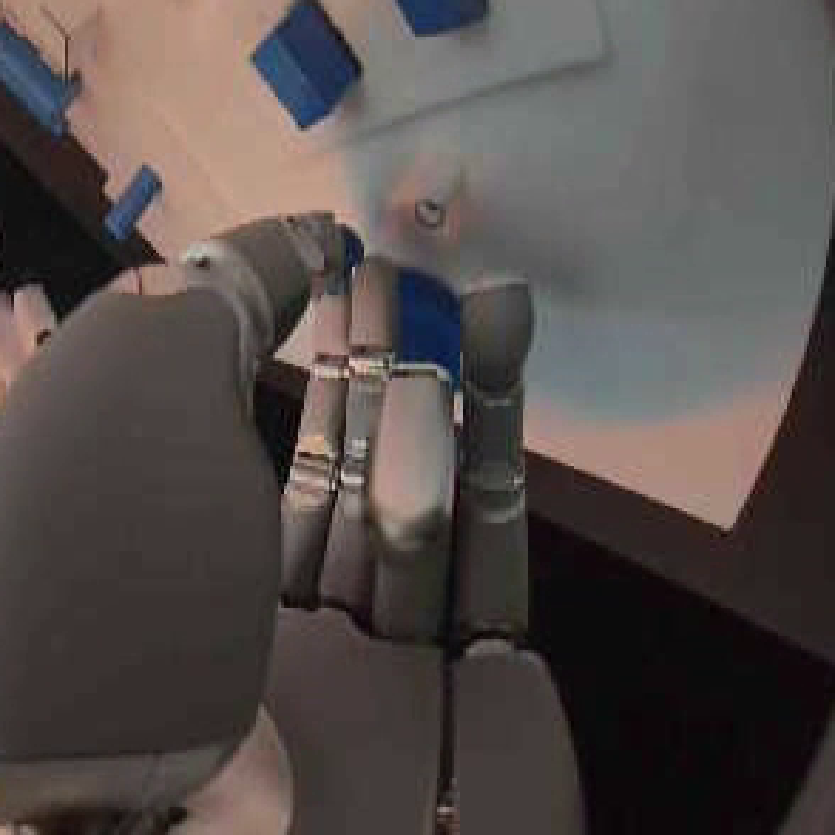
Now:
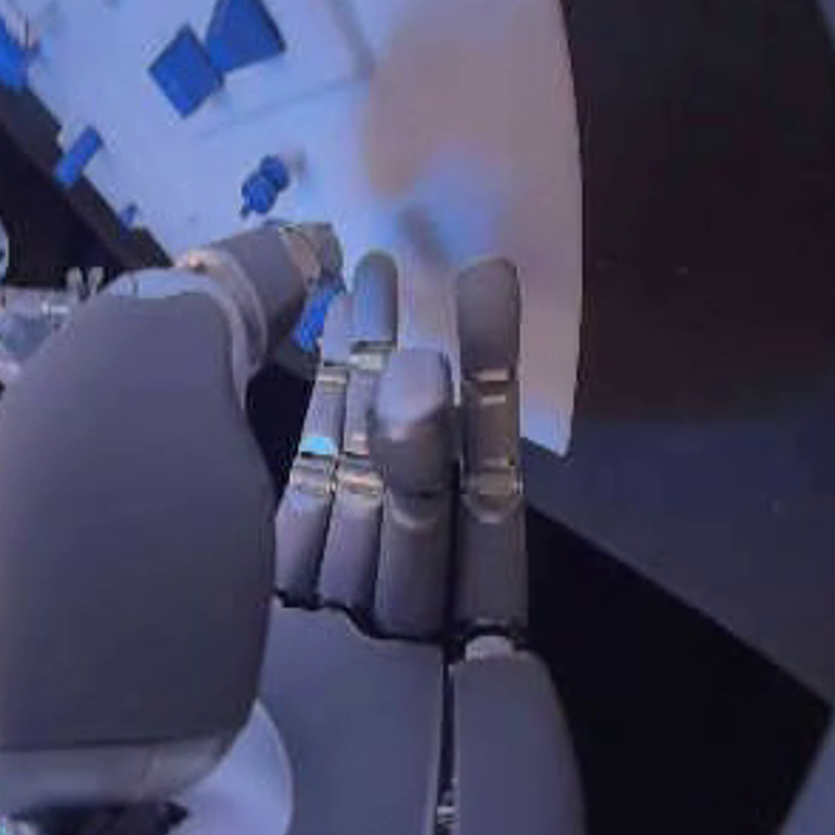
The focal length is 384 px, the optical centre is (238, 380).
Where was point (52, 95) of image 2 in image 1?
[97, 135]
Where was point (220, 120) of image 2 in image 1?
[349, 134]
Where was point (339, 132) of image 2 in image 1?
[532, 145]
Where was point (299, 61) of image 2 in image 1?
[506, 32]
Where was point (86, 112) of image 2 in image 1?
[141, 149]
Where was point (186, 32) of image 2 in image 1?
[307, 2]
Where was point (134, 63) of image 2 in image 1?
[211, 71]
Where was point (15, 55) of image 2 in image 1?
[54, 89]
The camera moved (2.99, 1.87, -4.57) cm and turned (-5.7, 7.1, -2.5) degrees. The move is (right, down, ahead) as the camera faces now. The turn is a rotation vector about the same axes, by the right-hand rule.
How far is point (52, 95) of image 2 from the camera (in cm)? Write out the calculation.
In image 1: (97, 135)
Lens distortion: too large to triangulate
Depth by eye: about 26.4 cm
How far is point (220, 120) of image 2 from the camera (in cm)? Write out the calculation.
In image 1: (349, 134)
Lens distortion: too large to triangulate
Depth by eye: about 14.9 cm
